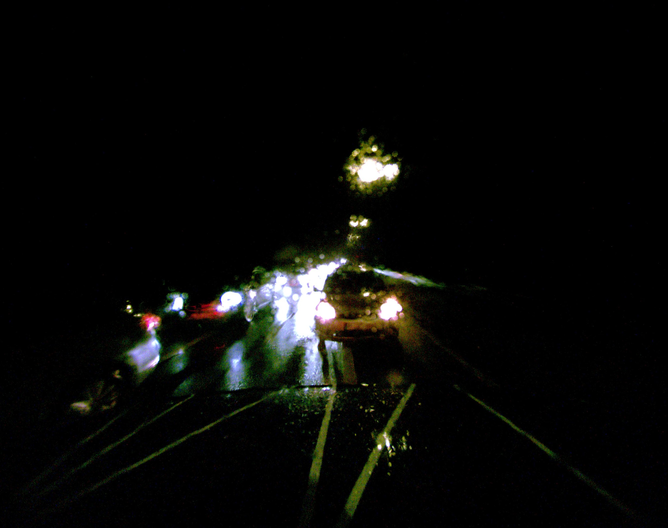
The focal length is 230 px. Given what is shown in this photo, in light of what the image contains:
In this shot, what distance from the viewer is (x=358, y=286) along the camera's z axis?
6.19m

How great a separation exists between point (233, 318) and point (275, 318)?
5.80 ft

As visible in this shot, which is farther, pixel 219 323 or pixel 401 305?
pixel 401 305

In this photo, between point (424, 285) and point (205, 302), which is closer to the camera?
point (205, 302)

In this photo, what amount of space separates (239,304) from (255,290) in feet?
3.10

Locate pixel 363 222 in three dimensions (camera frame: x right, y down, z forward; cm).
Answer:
(614, -964, 5173)

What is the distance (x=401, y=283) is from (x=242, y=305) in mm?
9916

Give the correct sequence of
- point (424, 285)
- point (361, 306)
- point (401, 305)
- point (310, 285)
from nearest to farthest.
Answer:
1. point (361, 306)
2. point (401, 305)
3. point (424, 285)
4. point (310, 285)

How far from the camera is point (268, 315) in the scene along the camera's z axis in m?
8.03

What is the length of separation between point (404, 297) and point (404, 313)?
309 cm

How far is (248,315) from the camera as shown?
21.2ft

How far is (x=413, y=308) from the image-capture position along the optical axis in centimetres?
803

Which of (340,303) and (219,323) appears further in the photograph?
(219,323)

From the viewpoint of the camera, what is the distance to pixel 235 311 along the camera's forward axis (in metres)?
5.94

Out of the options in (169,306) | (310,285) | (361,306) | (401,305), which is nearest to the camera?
(361,306)

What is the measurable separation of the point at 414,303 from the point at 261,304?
542 cm

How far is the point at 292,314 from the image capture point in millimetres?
7897

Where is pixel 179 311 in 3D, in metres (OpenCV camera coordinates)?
(-3.77, 1.08, 5.66)

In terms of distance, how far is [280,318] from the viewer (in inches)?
294

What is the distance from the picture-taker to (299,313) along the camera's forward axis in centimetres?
817

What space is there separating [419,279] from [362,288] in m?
5.30

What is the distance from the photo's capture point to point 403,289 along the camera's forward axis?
40.6 feet

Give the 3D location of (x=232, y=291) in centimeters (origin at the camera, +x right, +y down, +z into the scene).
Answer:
(-291, 70, 660)
